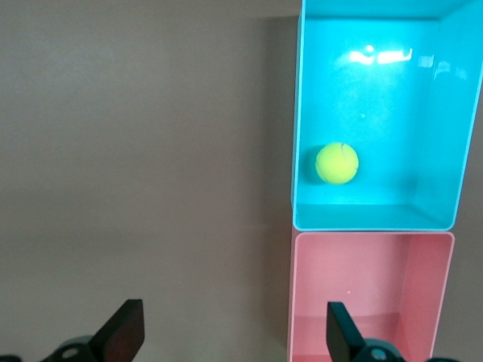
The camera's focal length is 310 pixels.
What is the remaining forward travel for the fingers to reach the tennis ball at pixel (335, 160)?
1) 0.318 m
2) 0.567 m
1)
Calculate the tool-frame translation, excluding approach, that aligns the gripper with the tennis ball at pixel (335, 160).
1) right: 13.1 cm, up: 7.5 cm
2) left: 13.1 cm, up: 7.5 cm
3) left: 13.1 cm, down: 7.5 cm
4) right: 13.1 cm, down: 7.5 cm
1)
